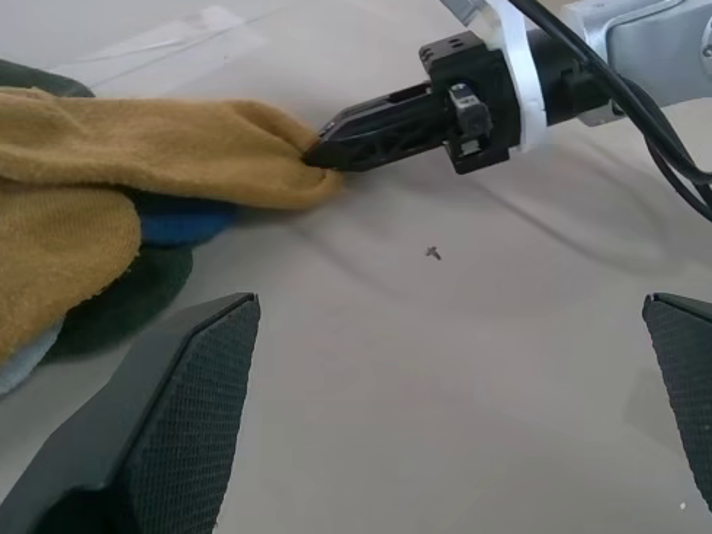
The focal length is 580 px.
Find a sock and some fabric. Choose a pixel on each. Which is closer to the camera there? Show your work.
Sock: at (18, 368), depth ≈ 18.6 cm
Fabric: at (147, 288), depth ≈ 21.4 cm
Comparison: 18.6 < 21.4
Closer: sock
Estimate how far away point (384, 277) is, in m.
0.251
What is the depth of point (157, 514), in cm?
6.4
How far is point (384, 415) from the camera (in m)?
0.208
